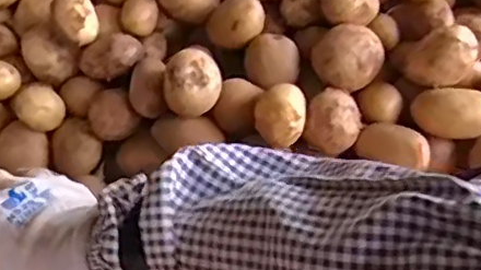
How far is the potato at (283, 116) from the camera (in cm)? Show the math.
Endpoints: (280, 83), (279, 148)
Physical size ≈ 5.1 cm
Apparent size = √((280 − 279)² + (148 − 83)²) = 65 px
Focal length ≈ 650 px
Distance from the camera = focal length × physical size ÷ apparent size = 650 × 5.1 ÷ 65 = 51.0 cm
